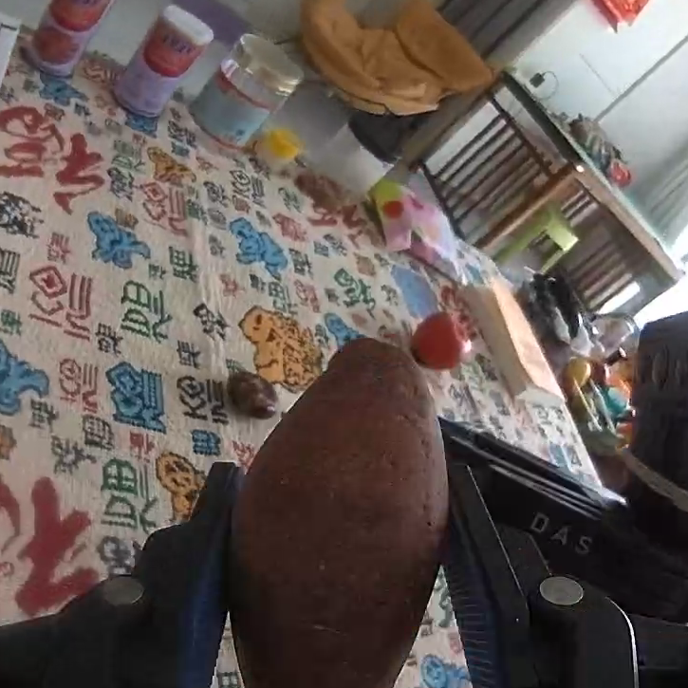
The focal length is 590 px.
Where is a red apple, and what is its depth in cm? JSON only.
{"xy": [440, 344], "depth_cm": 67.3}
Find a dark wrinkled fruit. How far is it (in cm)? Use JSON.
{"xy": [341, 515], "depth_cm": 8.6}
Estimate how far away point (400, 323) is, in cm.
72.0
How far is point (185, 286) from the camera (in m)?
0.500
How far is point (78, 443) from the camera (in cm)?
34.4
